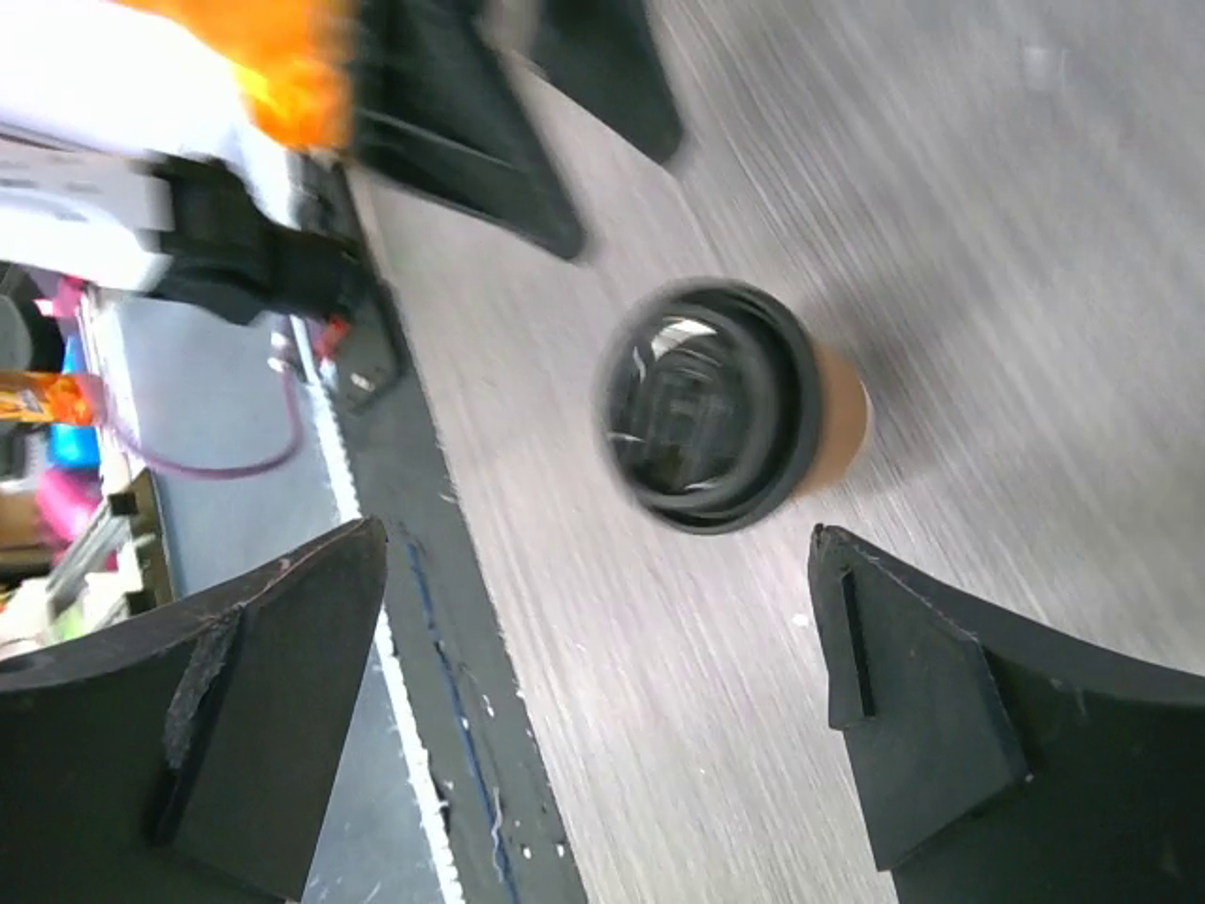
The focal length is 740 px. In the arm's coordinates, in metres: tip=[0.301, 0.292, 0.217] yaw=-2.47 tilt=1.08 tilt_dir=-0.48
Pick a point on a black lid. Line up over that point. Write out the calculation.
Black lid: at (712, 381)
Spot straight below the gripper: (887, 518)
Offset right in the picture ≈ -0.024 m
Offset up in the picture ≈ 0.047 m
Picture right, in the arm's axes = (cos(yaw), sin(yaw)) = (cos(-2.47), sin(-2.47)) = (-0.783, -0.622)
Picture up, in the arm's axes = (-sin(yaw), cos(yaw)) = (0.622, -0.783)
Move = offset right × picture right + offset up × picture up = -0.024 × (-0.783, -0.622) + 0.047 × (0.622, -0.783) = (0.048, -0.022) m
New position = tip + move = (0.301, 0.292) + (0.048, -0.022) = (0.349, 0.270) m
Length of the move = √(0.048² + (-0.022)²) = 0.053 m
Already lined up (within 0.02 m)? 0.053 ≥ 0.02, so no
